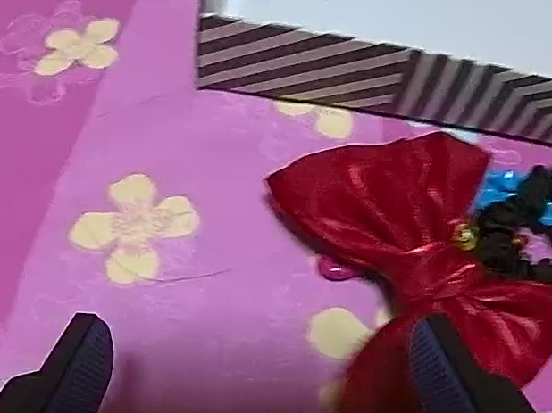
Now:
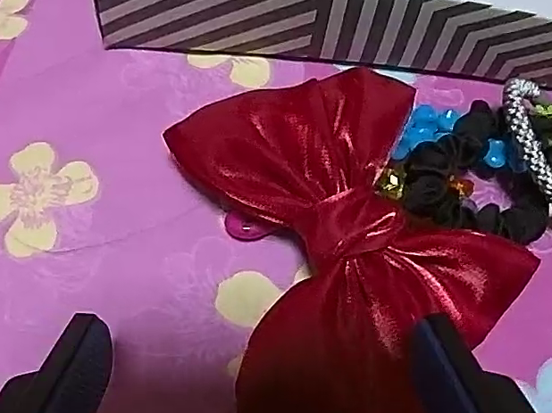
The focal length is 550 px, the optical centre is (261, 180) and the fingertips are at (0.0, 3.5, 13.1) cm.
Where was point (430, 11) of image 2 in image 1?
[500, 81]
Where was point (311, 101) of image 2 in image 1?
[403, 160]
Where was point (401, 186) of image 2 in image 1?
[474, 239]
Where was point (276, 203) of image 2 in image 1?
[369, 250]
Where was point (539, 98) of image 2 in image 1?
out of view
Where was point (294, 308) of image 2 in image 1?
[384, 344]
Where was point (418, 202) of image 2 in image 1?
[489, 255]
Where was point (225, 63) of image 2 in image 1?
[311, 113]
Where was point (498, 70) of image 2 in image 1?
[551, 134]
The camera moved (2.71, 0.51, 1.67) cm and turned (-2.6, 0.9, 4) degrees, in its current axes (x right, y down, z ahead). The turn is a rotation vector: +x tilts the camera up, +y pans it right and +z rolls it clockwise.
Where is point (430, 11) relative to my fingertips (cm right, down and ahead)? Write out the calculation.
In image 1: (500, 81)
Lens distortion: too large to triangulate
Estimated depth ≈ 17.4 cm
Right of the camera ≈ 5.7 cm
Down from the camera ≈ -5.7 cm
Offset = (right, down, depth) − fingertips = (5.7, -5.7, 17.4) − (0.0, 3.5, 13.1) = (5.7, -9.2, 4.3) cm
Between the fingers? no
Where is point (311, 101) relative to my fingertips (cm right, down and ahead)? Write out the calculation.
In image 1: (403, 160)
Lens distortion: small
Corrected for the turn = (403, 160) rotated by (2.6, -0.9, -4) degrees = (392, 126)
Parallax in x = 392 − 311 = 81 px
Pixels from centre = 392 − 261 = 131 px
Depth = (focal length × move right − pixels from centre × move ahead) / parallax = (550 × 2.71 − 131 × 1.67) / 81 = (1490.5 − 218.77) / 81 = 1271.73 / 81 = 15.7 cm
Right of the camera = (x − centre x) × depth / focal length = (311 − 261) × 15.7 / 550 = 1.4 cm
Down from the camera = (y − centre y) × depth / focal length = (101 − 180) × 15.7 / 550 = -2.3 cm
Offset = (right, down, depth) − fingertips = (1.4, -2.3, 15.7) − (0.0, 3.5, 13.1) = (1.4, -5.8, 2.6) cm
Between the fingers? no
